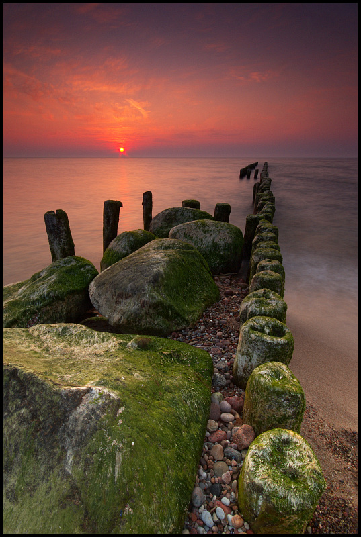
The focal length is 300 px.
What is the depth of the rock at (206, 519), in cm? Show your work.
Opposite edges: (202, 511), (212, 526)
Physical span: about 12.1 cm
Apparent span = sqrt((212 - 202)^2 + (526 - 511)^2) = 18 px
Depth = focal length * physical span / apparent span = 300 * 12.1 / 18 = 201.7 cm
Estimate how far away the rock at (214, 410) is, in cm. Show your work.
Opposite edges: (216, 400), (213, 420)
Physical span: about 18.9 cm
Apparent span = sqrt((216 - 213)^2 + (420 - 400)^2) = 20 px
Depth = focal length * physical span / apparent span = 300 * 18.9 / 20 = 283.5 cm
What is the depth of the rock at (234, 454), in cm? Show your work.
Opposite edges: (223, 450), (242, 459)
Physical span: about 16.4 cm
Apparent span = sqrt((242 - 223)^2 + (459 - 450)^2) = 21 px
Depth = focal length * physical span / apparent span = 300 * 16.4 / 21 = 234.3 cm
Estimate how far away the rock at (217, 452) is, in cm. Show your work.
Opposite edges: (216, 444), (216, 461)
Physical span: about 13.8 cm
Apparent span = 461 - 444 = 17 px
Depth = focal length * physical span / apparent span = 300 * 13.8 / 17 = 243.5 cm
